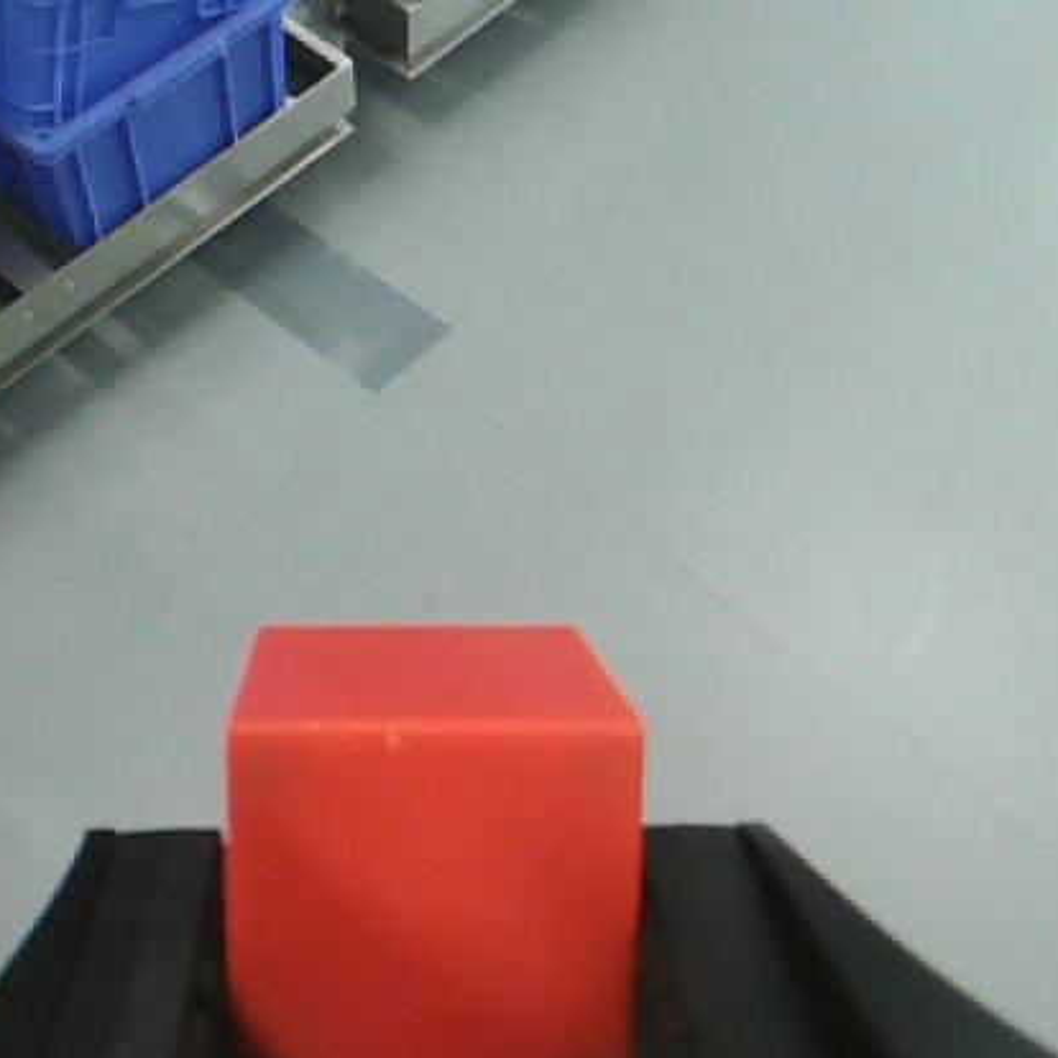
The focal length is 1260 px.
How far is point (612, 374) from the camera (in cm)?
147.6
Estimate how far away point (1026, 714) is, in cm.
118.4
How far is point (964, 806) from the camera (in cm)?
114.1
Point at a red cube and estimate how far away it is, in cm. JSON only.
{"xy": [435, 862], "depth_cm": 11.5}
